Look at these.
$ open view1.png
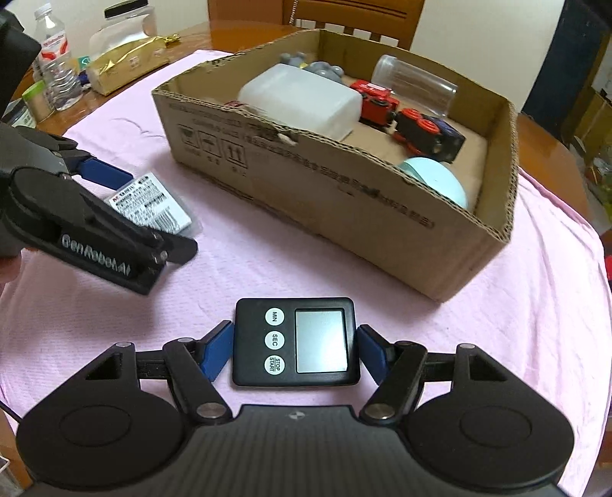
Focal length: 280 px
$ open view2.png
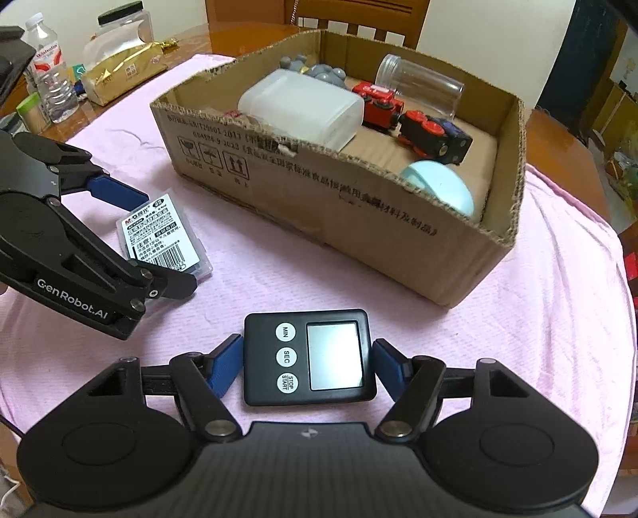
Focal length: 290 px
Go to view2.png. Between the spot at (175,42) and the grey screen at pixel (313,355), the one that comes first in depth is the grey screen at pixel (313,355).
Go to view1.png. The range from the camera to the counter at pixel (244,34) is 44.9 cm.
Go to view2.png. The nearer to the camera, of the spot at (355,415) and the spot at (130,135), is the spot at (355,415).
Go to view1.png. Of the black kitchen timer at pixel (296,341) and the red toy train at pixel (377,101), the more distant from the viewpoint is the red toy train.
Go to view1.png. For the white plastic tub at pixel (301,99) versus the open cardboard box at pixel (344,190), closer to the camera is the open cardboard box.
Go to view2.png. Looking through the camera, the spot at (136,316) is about 10.7 cm away.
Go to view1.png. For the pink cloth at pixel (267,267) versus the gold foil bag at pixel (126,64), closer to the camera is the pink cloth.
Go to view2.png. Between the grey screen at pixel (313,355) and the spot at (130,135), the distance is 32.2 cm.
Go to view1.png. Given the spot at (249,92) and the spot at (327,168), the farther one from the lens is the spot at (249,92).
